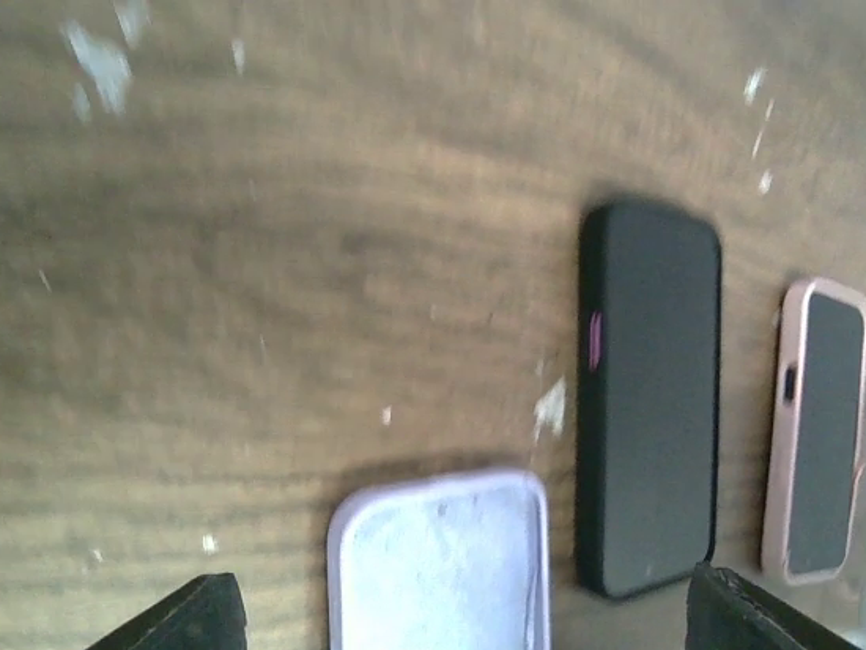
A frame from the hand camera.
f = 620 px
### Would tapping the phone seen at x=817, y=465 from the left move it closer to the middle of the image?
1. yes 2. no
2

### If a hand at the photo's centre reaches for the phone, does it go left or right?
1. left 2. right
2

